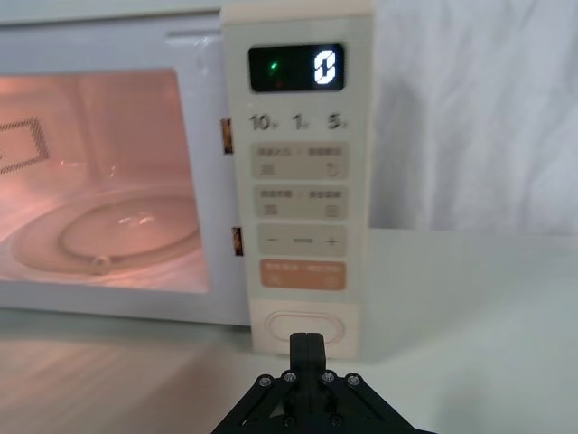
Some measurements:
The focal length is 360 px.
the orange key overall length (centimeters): 6
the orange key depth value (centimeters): 24
